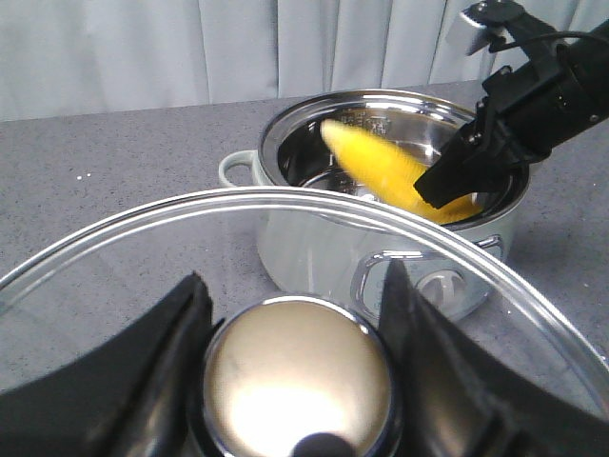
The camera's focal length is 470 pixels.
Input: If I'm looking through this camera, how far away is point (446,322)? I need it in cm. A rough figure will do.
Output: 9
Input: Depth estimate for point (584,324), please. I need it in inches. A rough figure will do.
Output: 17
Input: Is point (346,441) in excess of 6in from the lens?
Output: no
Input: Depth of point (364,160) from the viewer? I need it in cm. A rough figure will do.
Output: 44
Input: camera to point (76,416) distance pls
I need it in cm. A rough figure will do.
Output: 6
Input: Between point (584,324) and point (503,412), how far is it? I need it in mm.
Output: 440
